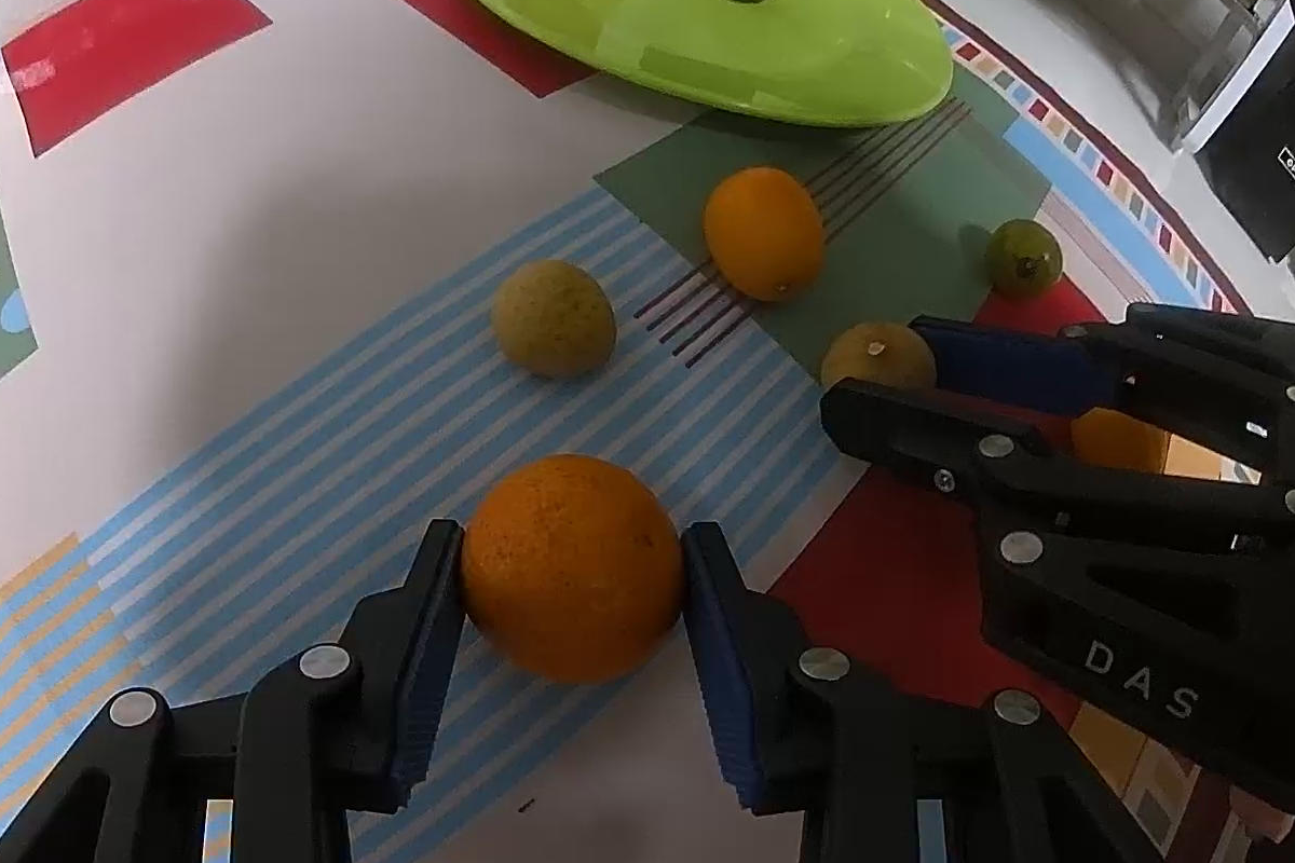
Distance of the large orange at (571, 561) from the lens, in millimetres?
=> Roughly 95mm.
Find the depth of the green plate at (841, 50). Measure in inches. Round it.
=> Its depth is about 9in.
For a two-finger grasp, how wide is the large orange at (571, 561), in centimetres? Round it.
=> My estimate is 4cm.
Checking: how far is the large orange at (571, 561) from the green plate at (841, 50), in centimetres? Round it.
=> About 25cm, straight-line.
